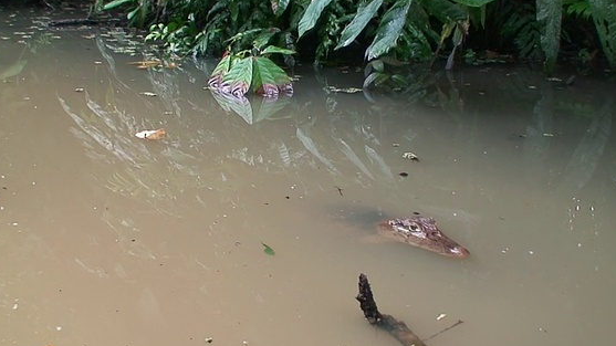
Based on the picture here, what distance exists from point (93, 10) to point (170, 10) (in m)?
1.18

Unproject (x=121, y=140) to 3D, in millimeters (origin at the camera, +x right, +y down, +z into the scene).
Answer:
(-636, -109, 2143)

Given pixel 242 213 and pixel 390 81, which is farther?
pixel 390 81

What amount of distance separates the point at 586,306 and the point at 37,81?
2.56 meters

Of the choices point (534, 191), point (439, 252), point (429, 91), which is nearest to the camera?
point (439, 252)

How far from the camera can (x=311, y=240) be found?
1.49 meters

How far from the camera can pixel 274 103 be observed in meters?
2.74

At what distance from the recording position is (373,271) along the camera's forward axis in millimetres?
1359

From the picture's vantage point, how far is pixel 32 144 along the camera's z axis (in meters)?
2.04

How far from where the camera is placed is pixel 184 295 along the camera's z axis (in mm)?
1250

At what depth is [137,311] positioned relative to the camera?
1.19m

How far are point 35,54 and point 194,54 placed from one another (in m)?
0.90

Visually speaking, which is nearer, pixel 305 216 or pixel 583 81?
pixel 305 216

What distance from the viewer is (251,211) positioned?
64.1 inches

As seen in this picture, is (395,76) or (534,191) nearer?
(534,191)

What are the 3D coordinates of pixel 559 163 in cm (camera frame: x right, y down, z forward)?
(82, -3, 209)

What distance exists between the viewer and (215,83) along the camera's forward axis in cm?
295

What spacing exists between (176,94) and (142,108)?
29cm

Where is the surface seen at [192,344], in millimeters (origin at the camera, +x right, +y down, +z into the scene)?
(-201, 300, 1107)

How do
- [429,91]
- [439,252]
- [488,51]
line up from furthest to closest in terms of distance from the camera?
[488,51]
[429,91]
[439,252]

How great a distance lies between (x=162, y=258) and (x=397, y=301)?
1.70 ft

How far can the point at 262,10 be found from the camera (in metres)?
3.58

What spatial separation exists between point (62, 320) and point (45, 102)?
165 cm
